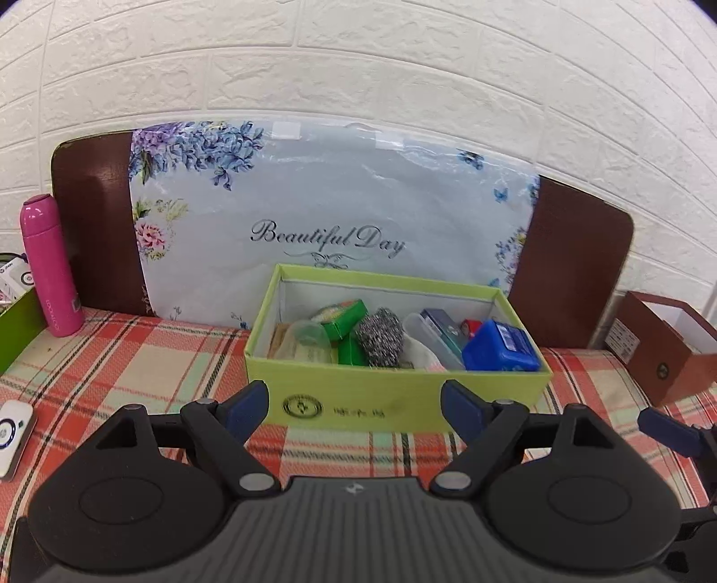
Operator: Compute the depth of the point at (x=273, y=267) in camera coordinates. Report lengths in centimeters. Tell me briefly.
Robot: Around 38.1cm.
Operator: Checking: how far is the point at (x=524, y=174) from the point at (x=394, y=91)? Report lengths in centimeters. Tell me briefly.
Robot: approx 17.7cm
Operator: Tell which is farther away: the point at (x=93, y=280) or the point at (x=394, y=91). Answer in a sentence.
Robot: That would be the point at (x=93, y=280).
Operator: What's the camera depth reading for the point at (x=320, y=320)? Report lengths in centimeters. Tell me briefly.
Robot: 35.3cm from the camera.
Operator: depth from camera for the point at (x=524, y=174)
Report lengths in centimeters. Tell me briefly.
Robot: 33.3cm, roughly.
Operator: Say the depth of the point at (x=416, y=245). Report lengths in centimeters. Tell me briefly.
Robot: 37.2cm from the camera.
